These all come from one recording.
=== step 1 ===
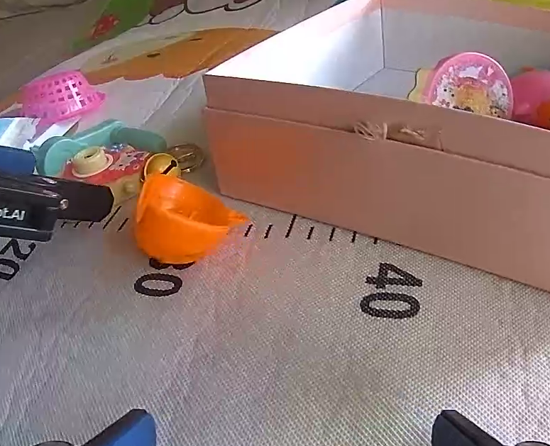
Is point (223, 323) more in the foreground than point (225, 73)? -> yep
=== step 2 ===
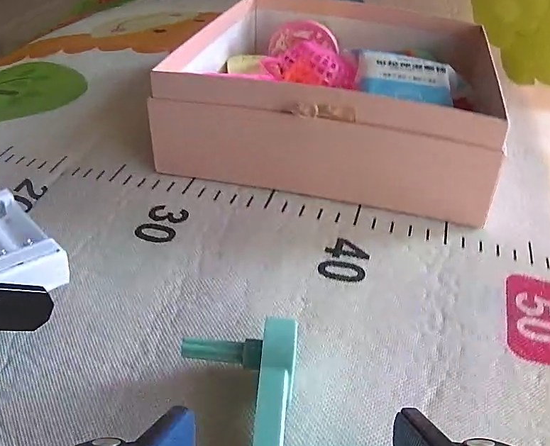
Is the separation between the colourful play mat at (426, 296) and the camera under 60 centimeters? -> yep
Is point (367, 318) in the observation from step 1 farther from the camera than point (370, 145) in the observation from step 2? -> nope
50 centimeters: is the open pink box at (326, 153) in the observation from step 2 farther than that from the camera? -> nope
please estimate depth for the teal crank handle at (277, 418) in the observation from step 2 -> ~16.1 centimeters
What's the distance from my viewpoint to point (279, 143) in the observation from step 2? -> ~28.9 centimeters
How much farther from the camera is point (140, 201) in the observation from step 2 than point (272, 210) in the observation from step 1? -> 4.0 centimeters
